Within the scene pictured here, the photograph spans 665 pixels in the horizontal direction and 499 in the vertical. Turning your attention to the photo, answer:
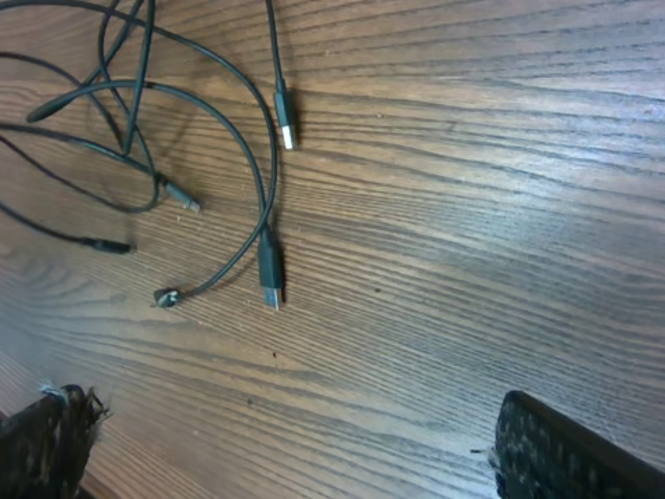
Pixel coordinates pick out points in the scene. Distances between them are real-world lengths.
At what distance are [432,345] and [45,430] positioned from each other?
0.596ft

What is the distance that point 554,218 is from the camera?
0.636ft

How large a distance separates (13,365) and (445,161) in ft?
1.590

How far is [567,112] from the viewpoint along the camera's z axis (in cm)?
18.8

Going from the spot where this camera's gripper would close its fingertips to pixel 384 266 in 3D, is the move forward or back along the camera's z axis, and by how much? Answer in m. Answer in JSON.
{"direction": "forward", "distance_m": 0.139}

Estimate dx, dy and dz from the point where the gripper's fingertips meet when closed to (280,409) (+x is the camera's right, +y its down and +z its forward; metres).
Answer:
(-0.026, 0.064, 0.181)

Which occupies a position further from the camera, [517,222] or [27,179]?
[27,179]

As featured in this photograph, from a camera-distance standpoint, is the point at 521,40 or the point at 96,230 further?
the point at 96,230

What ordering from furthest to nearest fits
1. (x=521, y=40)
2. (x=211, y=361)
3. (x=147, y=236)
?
(x=147, y=236)
(x=211, y=361)
(x=521, y=40)

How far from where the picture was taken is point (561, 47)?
0.187 meters

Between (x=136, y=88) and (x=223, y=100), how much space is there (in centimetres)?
5.6

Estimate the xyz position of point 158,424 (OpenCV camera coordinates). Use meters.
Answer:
(-0.134, 0.135, 0.337)

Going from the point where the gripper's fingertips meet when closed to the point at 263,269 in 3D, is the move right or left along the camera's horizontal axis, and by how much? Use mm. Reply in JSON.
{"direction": "left", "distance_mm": 34}

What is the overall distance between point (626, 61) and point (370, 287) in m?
0.143

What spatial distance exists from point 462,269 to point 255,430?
171mm

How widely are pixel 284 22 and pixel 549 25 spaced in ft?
0.443

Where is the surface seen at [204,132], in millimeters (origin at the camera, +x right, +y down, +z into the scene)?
(-83, -76, 286)

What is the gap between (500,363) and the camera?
210mm

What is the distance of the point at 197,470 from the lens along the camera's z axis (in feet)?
1.050

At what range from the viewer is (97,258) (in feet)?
1.169

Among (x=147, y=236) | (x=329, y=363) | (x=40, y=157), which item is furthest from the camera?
(x=40, y=157)

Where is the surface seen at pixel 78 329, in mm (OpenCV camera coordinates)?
(-225, 71, 381)

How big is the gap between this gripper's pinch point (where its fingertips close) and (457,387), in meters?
0.146

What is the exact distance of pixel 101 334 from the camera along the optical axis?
36.4 centimetres

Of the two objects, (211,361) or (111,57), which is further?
(111,57)

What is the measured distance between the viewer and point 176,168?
302mm

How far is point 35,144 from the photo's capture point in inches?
15.31
